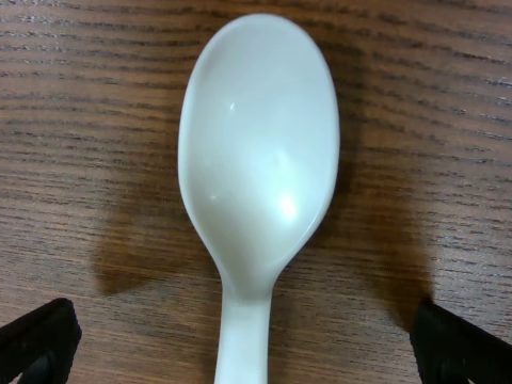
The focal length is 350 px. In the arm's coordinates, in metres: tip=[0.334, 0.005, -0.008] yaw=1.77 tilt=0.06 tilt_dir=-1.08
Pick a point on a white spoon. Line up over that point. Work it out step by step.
White spoon: pixel (260, 128)
Going straight down, the gripper lands at: (243, 317)
Gap right in the picture ≈ 0.003 m
Gap up in the picture ≈ 0.055 m
Picture right, in the arm's axes = (cos(yaw), sin(yaw)) = (cos(1.77), sin(1.77)) = (-0.198, 0.980)
Picture up, in the arm's axes = (-sin(yaw), cos(yaw)) = (-0.980, -0.198)
Move = gap right * picture right + gap up * picture up = 0.003 * (-0.198, 0.980) + 0.055 * (-0.980, -0.198) = (-0.054, -0.008) m
New position = tip + move = (0.334, 0.005) + (-0.054, -0.008) = (0.280, -0.003) m
Length of the move = sqrt((-0.054)^2 + (-0.008)^2) = 0.055 m
Lined up before moving (within 0.02 m)? 0.055 >= 0.02, so no
